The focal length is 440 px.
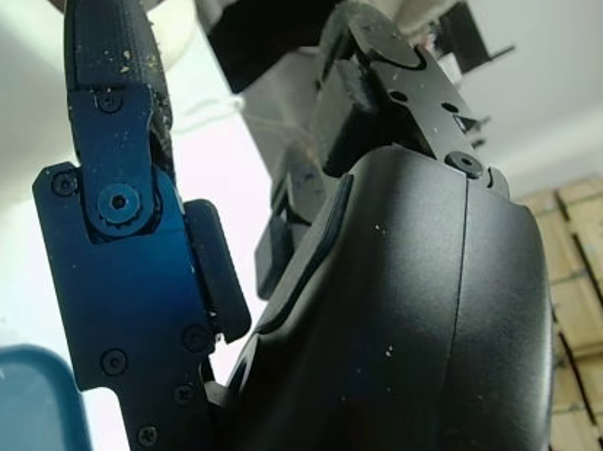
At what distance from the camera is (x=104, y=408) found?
24.5cm

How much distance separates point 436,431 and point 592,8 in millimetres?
4120

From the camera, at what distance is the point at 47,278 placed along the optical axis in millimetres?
252

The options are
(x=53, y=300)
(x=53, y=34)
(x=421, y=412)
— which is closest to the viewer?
(x=421, y=412)

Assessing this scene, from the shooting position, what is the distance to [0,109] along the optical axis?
0.130m

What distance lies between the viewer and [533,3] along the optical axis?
3466 millimetres

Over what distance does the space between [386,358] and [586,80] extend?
3965 millimetres

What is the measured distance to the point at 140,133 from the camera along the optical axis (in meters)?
0.073

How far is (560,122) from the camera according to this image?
3.390 m

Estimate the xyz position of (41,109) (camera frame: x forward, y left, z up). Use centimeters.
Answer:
(13.4, 8.5, 3.8)

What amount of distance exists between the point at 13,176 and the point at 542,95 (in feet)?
12.671

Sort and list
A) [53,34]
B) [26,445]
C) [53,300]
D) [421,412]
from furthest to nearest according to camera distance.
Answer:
[53,300], [26,445], [53,34], [421,412]

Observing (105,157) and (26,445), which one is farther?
(26,445)

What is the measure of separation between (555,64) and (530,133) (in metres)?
0.502

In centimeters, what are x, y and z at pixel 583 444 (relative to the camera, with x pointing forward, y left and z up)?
(295.3, -177.3, -139.3)

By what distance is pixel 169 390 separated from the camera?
2.63 inches

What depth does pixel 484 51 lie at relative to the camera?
3.369 metres

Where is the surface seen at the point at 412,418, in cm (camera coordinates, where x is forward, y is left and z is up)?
(6.0, -1.5, -2.6)

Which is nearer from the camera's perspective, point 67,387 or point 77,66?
point 77,66

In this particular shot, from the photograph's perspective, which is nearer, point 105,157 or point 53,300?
point 105,157

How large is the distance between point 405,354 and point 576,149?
12.448 feet

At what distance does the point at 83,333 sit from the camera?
0.067 metres

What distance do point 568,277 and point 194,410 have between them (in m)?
3.532
